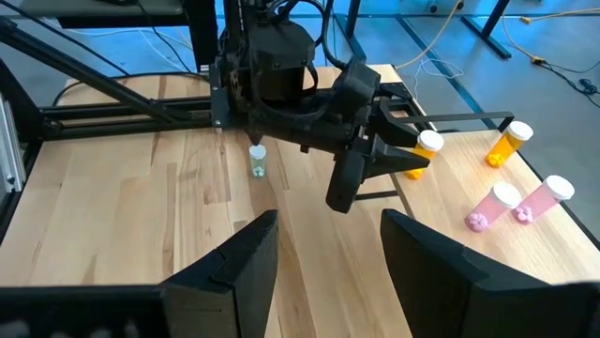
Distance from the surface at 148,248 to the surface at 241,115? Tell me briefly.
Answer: approx 29.0 centimeters
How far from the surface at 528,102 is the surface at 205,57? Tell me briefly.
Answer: ~246.4 centimeters
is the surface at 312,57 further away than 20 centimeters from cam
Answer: yep
